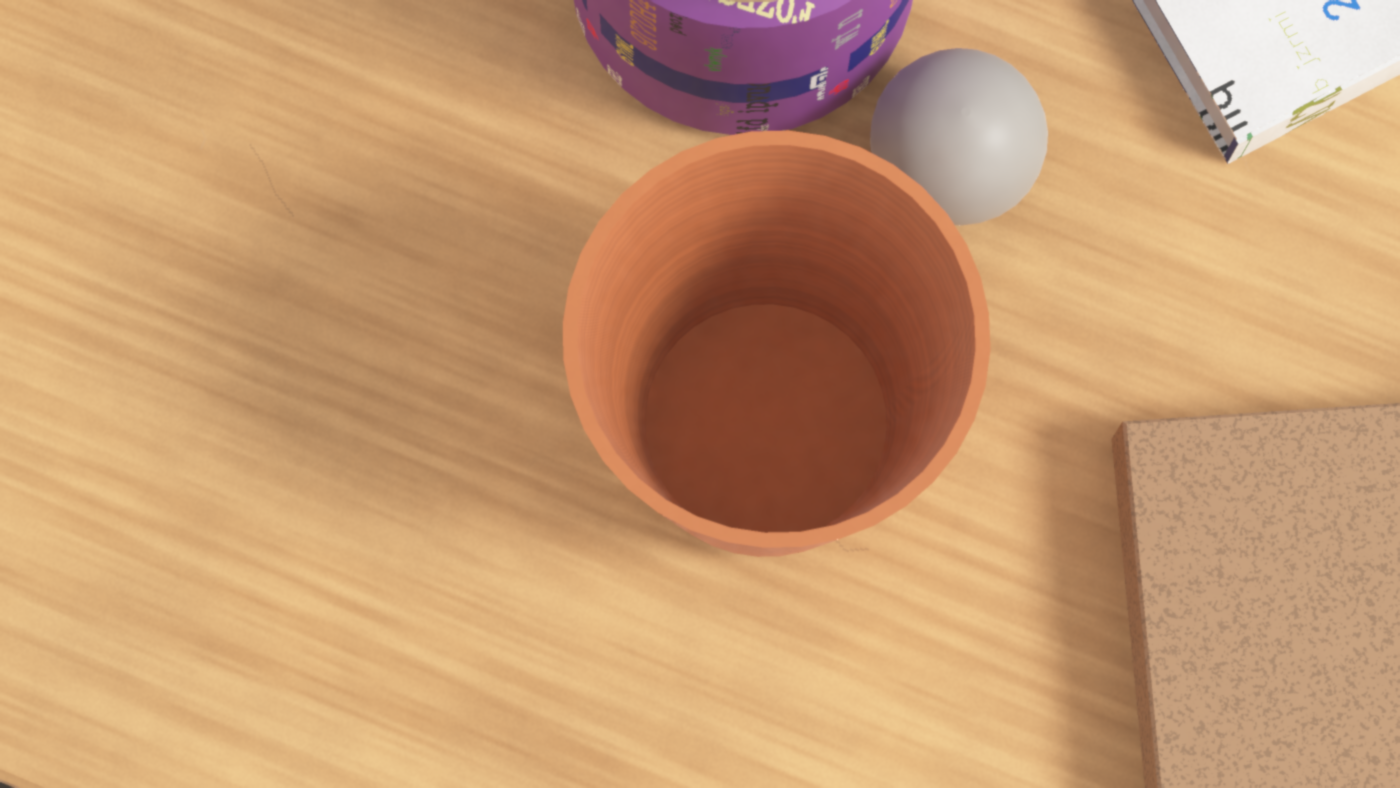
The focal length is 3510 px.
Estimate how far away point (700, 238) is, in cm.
75.3
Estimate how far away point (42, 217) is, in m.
0.81
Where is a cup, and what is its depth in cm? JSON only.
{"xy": [776, 340], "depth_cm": 79.6}
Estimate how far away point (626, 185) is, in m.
0.81
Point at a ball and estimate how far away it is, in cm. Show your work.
Position in the image: (963, 131)
Endpoints: (899, 72), (1031, 186)
Span in pixels = √((1031 - 899)² + (186 - 72)²) = 174 px
Physical span ≈ 3.9 cm
Depth = focal length × physical span / span in pixels = 3510 × 3.9 / 174 = 78.7 cm
